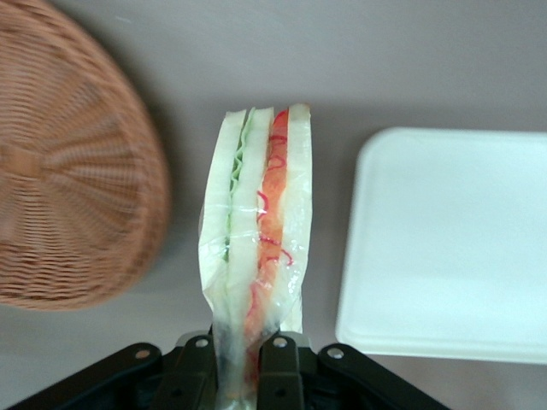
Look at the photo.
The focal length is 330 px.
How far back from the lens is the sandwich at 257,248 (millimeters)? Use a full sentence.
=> The camera sees the sandwich at 257,248 at a depth of 133 millimeters.
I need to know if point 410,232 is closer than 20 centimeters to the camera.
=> No.
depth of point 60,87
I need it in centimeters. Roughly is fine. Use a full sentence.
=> Point 60,87 lies at roughly 28 centimeters from the camera.
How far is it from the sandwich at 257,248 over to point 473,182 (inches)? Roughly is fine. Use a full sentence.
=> Measured point to point, the sandwich at 257,248 and point 473,182 are 10 inches apart.
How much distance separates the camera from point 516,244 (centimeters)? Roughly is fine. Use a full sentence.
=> Looking through the camera, point 516,244 is about 33 centimeters away.
